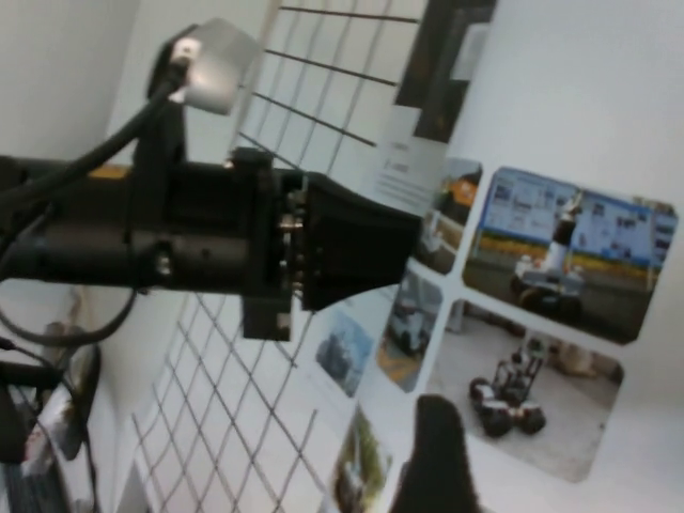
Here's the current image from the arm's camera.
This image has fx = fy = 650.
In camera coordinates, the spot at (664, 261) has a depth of 24.1 centimetres.
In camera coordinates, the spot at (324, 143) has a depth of 46.6 centimetres.
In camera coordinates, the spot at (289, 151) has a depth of 50.9 centimetres.
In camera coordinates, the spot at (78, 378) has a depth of 84.8 centimetres.
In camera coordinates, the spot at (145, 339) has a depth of 70.6 centimetres.
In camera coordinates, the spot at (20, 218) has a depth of 27.7 centimetres.
